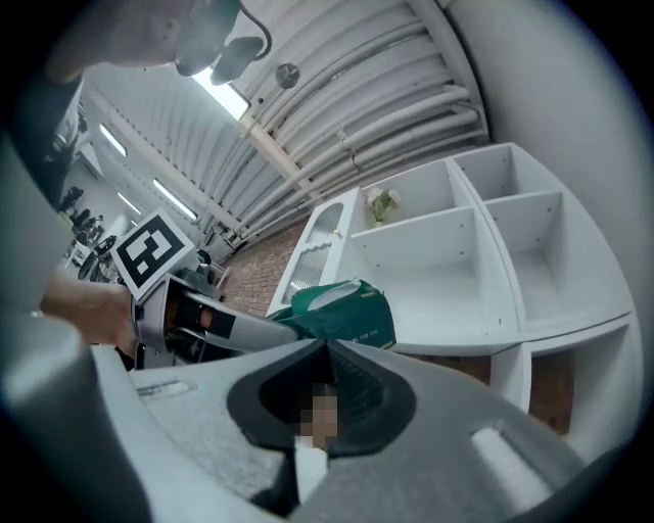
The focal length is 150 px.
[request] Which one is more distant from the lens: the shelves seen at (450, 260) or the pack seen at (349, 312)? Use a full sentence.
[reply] Of the pair the shelves seen at (450, 260) and the pack seen at (349, 312), the one farther out is the shelves.
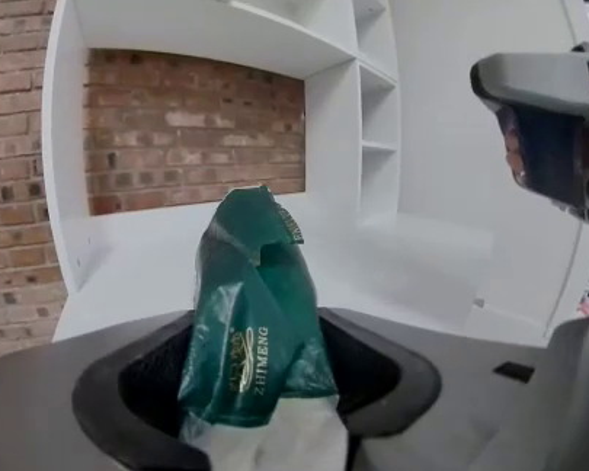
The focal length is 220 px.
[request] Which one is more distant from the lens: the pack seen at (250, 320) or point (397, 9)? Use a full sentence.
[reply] Of the pair the pack seen at (250, 320) and point (397, 9), the one farther out is point (397, 9).
